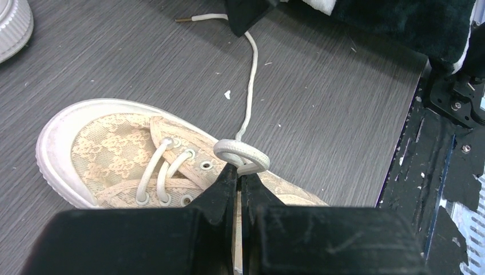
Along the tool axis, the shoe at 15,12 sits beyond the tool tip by 0.138m.
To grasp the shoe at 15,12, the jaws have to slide left.
